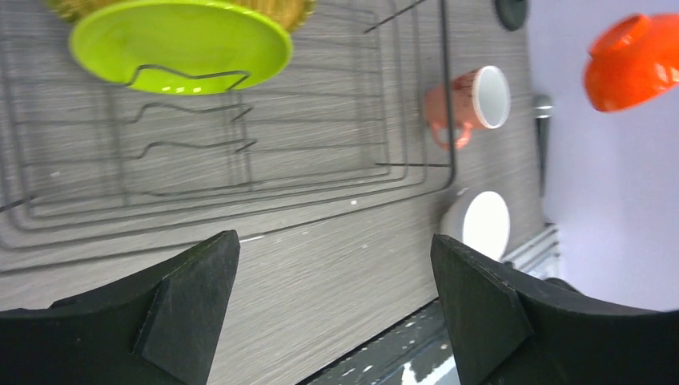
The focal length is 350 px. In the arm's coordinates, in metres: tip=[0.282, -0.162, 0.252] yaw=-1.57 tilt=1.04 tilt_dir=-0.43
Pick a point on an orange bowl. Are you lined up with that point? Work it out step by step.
Orange bowl: at (637, 61)
Where the gripper would land, going straight down: (196, 217)
Offset right in the image ≈ 0.356 m
Offset up in the image ≈ 0.158 m
Image right, in the arm's axes = (cos(yaw), sin(yaw)) = (cos(-1.57), sin(-1.57)) = (0.001, -1.000)
Image up, in the arm's axes = (-sin(yaw), cos(yaw)) = (1.000, 0.001)
Move = offset right × image right + offset up × image up = 0.356 × (0.001, -1.000) + 0.158 × (1.000, 0.001) = (0.158, -0.356) m
Goal = tip + move = (0.282, -0.162) + (0.158, -0.356) = (0.440, -0.518) m
Distance to move = √(0.158² + (-0.356)²) = 0.389 m
Lined up (within 0.02 m)? 0.389 ≥ 0.02, so no
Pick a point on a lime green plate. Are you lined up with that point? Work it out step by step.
Lime green plate: at (176, 44)
Where the gripper would land, going straight down: (196, 217)
Offset right in the image ≈ -0.038 m
Offset up in the image ≈ 0.129 m
Image right, in the arm's axes = (cos(yaw), sin(yaw)) = (cos(-1.57), sin(-1.57)) = (0.001, -1.000)
Image up, in the arm's axes = (-sin(yaw), cos(yaw)) = (1.000, 0.001)
Move = offset right × image right + offset up × image up = -0.038 × (0.001, -1.000) + 0.129 × (1.000, 0.001) = (0.129, 0.038) m
Goal = tip + move = (0.282, -0.162) + (0.129, 0.038) = (0.411, -0.124) m
Distance to move = √(0.129² + 0.038²) = 0.134 m
Lined up (within 0.02 m)? 0.134 ≥ 0.02, so no
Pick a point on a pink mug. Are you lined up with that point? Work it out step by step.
Pink mug: at (468, 104)
Where the gripper would land, going straight down: (196, 217)
Offset right in the image ≈ 0.305 m
Offset up in the image ≈ 0.142 m
Image right, in the arm's axes = (cos(yaw), sin(yaw)) = (cos(-1.57), sin(-1.57)) = (0.001, -1.000)
Image up, in the arm's axes = (-sin(yaw), cos(yaw)) = (1.000, 0.001)
Move = offset right × image right + offset up × image up = 0.305 × (0.001, -1.000) + 0.142 × (1.000, 0.001) = (0.142, -0.305) m
Goal = tip + move = (0.282, -0.162) + (0.142, -0.305) = (0.424, -0.467) m
Distance to move = √(0.142² + (-0.305)²) = 0.336 m
Lined up (within 0.02 m)? 0.336 ≥ 0.02, so no
